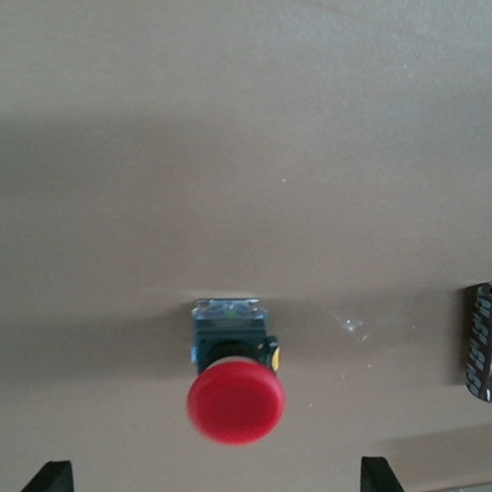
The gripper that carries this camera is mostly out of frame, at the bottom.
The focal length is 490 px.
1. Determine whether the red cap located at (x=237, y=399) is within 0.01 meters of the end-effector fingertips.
no
